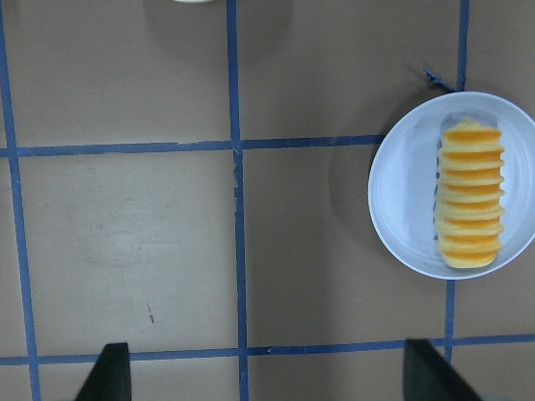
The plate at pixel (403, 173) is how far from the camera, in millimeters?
~490 mm
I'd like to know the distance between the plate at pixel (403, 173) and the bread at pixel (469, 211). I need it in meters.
~0.076 m
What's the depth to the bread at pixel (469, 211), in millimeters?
~453 mm
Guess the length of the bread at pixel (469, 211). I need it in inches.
~6.1 in
